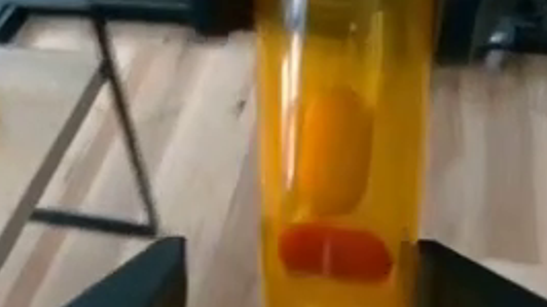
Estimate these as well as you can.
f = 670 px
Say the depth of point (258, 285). 16 in
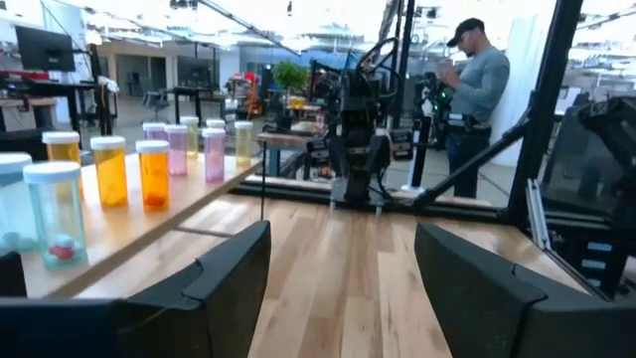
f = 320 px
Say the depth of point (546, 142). 26 in
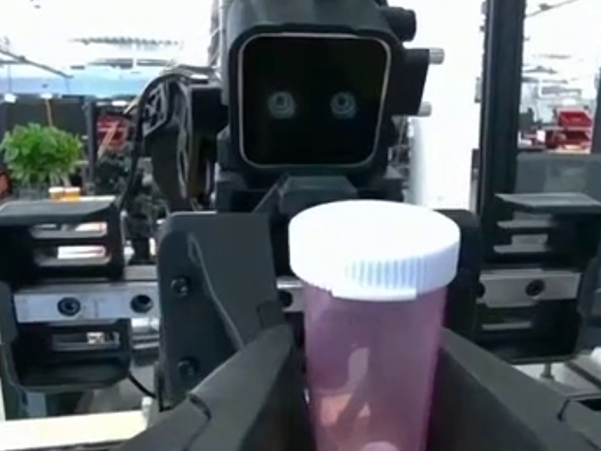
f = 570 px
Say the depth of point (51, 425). 30 in
